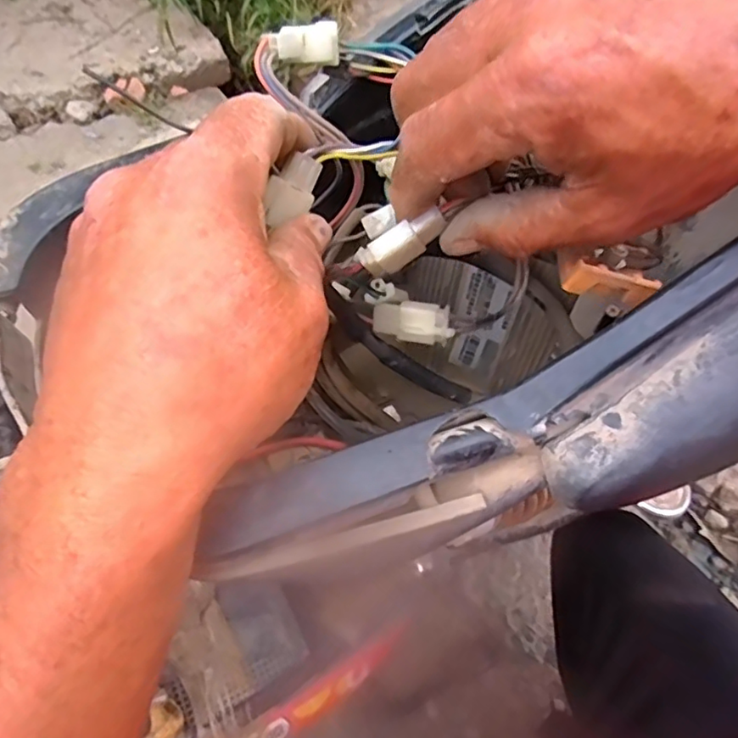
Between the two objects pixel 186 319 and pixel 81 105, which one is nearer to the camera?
pixel 186 319

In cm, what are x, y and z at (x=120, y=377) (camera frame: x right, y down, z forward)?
(-6.2, 0.2, 14.3)

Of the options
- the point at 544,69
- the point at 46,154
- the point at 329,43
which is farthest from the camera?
the point at 46,154

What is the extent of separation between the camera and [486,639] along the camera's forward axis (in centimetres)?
76.7

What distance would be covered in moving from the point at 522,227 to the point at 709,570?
3.017ft

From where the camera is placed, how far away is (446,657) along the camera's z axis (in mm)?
764

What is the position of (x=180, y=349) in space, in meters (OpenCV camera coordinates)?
(-0.047, -0.005, 0.145)

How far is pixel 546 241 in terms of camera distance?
0.202 m

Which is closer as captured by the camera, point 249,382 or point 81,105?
point 249,382

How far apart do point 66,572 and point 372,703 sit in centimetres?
71.8

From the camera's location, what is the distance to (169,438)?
14.3 centimetres

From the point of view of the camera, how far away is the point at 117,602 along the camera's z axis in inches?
5.38

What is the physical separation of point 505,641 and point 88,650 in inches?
29.17

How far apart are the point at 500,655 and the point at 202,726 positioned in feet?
1.546

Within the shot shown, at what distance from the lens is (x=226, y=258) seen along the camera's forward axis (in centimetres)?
15.4

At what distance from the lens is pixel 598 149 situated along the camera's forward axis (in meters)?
0.165

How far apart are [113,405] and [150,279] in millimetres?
33

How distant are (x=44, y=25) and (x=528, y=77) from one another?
1710 mm

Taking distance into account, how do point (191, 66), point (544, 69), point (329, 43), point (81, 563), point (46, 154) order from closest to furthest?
point (81, 563) → point (544, 69) → point (329, 43) → point (46, 154) → point (191, 66)

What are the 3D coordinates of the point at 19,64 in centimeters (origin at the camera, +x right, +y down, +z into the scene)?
(-81.0, -70.7, 133.8)

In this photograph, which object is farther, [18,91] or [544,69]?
[18,91]

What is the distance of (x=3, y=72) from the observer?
1315 mm

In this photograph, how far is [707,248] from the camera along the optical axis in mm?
312
